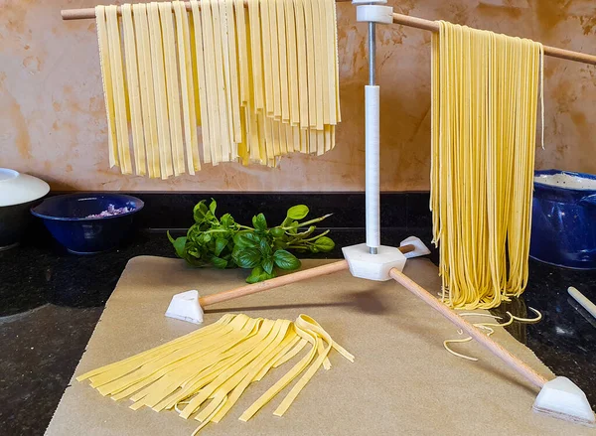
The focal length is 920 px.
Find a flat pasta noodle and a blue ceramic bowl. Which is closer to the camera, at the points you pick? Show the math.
Flat pasta noodle: at (133, 89), depth: about 98.4 cm
Blue ceramic bowl: at (84, 226), depth: about 120.6 cm
Comparison: 98.4 < 120.6
Answer: flat pasta noodle
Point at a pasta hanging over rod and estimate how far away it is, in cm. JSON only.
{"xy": [482, 161], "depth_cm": 103.4}
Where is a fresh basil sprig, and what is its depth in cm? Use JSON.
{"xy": [249, 241], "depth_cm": 115.9}
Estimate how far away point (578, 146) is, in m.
1.323
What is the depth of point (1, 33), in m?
1.283
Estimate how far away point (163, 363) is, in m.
0.935
